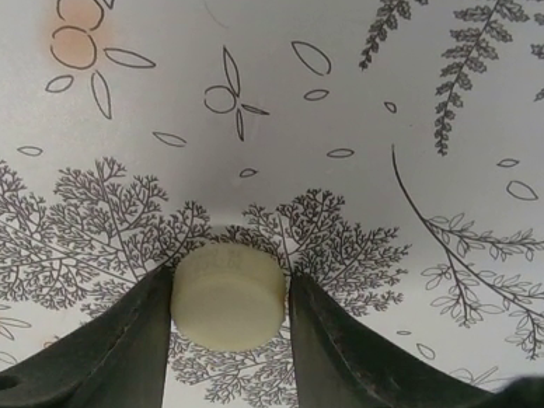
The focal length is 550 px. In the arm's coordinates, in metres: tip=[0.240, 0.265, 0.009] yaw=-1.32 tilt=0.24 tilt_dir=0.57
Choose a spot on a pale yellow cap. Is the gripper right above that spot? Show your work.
Pale yellow cap: at (227, 302)
Where the gripper would land: (229, 283)
Error right in the picture ≈ 0.000 m
Error up in the picture ≈ 0.004 m
Picture right, in the arm's axes = (cos(yaw), sin(yaw)) = (cos(-1.32), sin(-1.32)) = (0.248, -0.969)
Picture up, in the arm's axes = (-sin(yaw), cos(yaw)) = (0.969, 0.248)
Move = error right · picture right + error up · picture up = 0.000 · (0.248, -0.969) + 0.004 · (0.969, 0.248) = (0.004, 0.001) m
Target = tip + move = (0.240, 0.265) + (0.004, 0.001) = (0.244, 0.266) m
Length of the move = √(0.004² + 0.001²) = 0.004 m
Lined up (within 0.02 m)? 0.004 < 0.02, so yes
